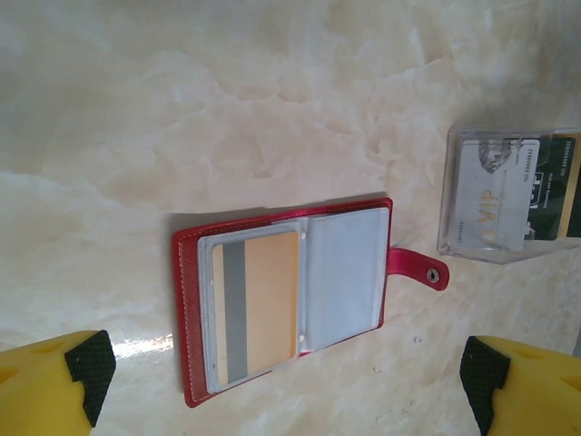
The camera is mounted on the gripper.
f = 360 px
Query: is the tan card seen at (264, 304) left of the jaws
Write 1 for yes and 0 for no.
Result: 1
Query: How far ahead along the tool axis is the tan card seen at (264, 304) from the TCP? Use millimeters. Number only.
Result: 98
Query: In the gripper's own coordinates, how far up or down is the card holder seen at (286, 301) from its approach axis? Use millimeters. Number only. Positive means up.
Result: -67
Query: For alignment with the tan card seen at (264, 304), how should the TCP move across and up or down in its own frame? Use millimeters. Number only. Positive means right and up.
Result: [-13, -64]
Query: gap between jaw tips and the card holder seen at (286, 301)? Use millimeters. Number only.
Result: 125
